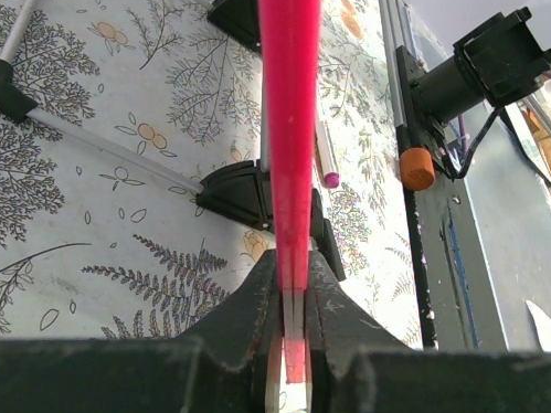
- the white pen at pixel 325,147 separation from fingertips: 20.6 centimetres.
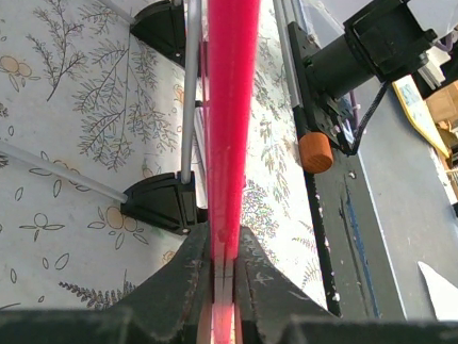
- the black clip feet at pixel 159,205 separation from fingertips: 10.2 centimetres.
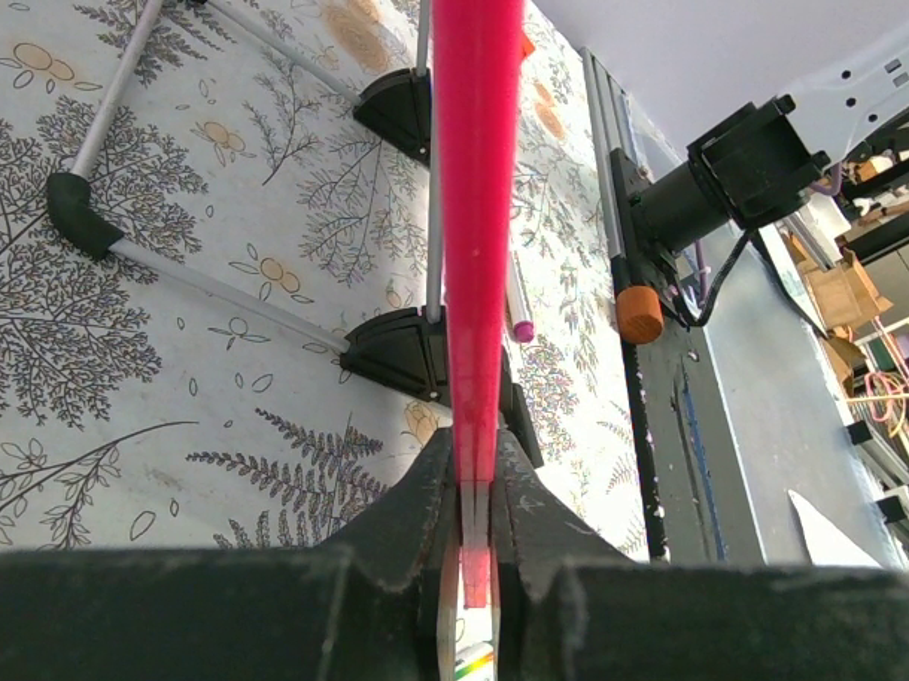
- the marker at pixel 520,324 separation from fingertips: 18.6 centimetres.
